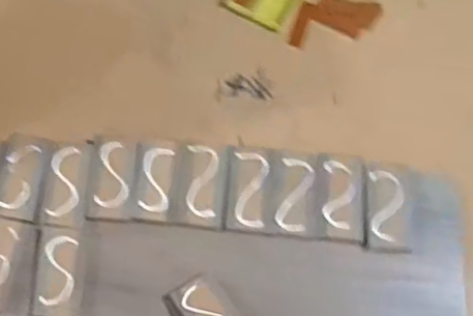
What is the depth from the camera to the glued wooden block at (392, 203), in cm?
59.7
